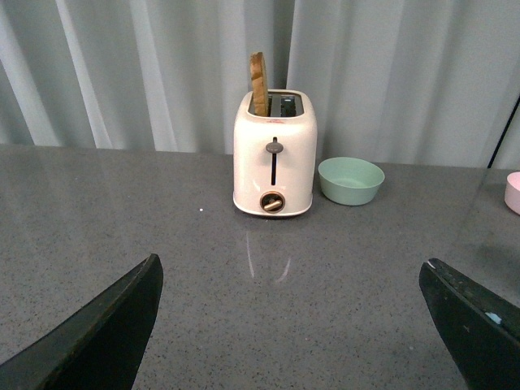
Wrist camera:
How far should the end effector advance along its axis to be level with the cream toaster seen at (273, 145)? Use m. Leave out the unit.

0.348

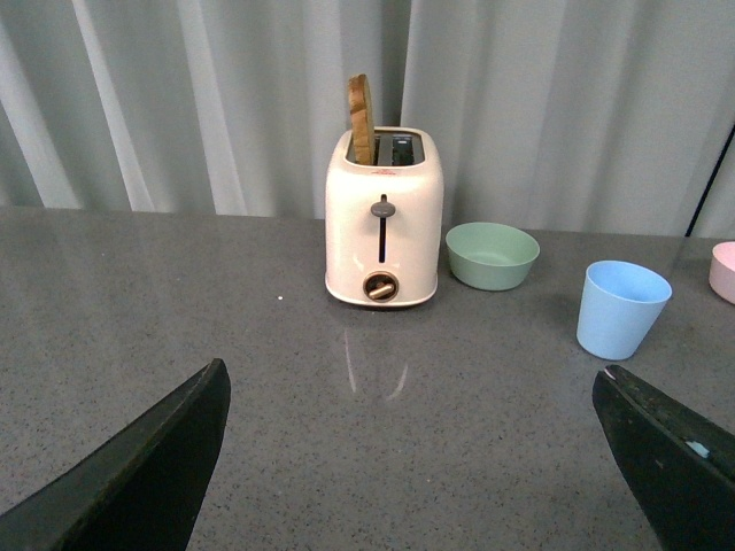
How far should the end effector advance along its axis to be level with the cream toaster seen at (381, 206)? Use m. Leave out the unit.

0.347

